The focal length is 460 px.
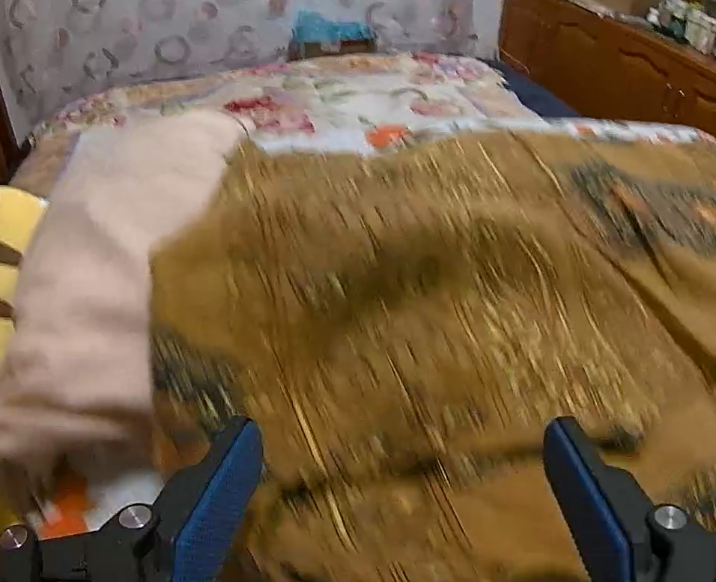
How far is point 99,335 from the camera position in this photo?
15.6 centimetres

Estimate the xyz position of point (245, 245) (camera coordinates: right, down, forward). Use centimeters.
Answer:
(-4.4, -1.8, 17.7)

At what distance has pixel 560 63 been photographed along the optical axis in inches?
66.18

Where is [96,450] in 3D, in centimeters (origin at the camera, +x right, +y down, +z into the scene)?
(-10.4, 6.1, 15.3)

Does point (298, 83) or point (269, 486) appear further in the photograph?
point (298, 83)

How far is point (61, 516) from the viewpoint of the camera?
14.0 cm

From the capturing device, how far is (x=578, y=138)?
0.311 meters

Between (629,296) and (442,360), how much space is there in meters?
0.113

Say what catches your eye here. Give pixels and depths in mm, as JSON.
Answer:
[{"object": "folded pink cloth", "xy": [98, 293], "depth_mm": 167}, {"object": "mustard-brown garment", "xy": [487, 315], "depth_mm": 199}]

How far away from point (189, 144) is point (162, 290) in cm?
12.8

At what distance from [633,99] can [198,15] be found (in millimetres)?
1733

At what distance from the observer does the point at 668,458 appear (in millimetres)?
153

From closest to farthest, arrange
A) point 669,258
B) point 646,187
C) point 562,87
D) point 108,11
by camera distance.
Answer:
point 669,258
point 646,187
point 108,11
point 562,87

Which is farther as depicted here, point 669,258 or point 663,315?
point 669,258

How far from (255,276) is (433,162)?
0.135 metres

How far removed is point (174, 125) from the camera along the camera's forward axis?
0.262m

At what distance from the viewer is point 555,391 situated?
175 millimetres

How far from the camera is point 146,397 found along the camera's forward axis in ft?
0.488
